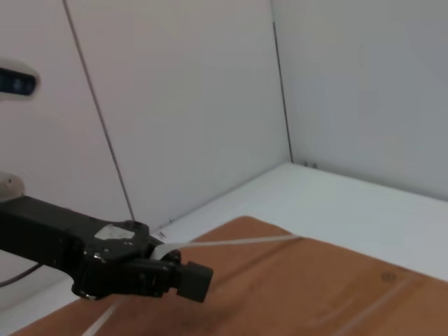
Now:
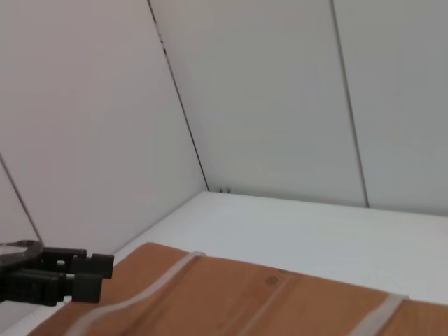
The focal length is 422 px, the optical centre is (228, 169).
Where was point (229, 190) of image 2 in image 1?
[315, 165]
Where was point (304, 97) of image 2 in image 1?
[427, 76]
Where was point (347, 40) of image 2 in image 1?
out of view
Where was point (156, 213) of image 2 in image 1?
[237, 178]
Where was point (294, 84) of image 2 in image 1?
[417, 59]
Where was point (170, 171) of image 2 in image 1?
[256, 137]
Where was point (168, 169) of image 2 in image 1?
[255, 135]
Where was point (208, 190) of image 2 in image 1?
[292, 161]
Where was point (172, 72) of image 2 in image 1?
[274, 32]
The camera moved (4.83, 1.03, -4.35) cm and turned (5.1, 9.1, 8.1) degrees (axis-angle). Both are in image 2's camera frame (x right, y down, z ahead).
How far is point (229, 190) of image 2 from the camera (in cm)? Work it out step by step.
Match in image 1: (315, 165)
Lens distortion: small
Corrected for the turn = (315, 165) rotated by (-5.1, -9.1, -8.1) degrees = (248, 195)
Shift in x = 248 − 229 = 19 px
Pixels from centre = 248 − 228 = 20 px
Depth = (focal length × move right − pixels from centre × move ahead) / shift = (422 × 4.83 − 20 × (-4.35)) / 19 = (2038.26 − (-87)) / 19 = 2125.26 / 19 = 111.9 cm
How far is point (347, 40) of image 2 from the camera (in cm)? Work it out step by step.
Match in image 1: out of view, so can't triangulate
Estimated depth ≈ 69.2 cm
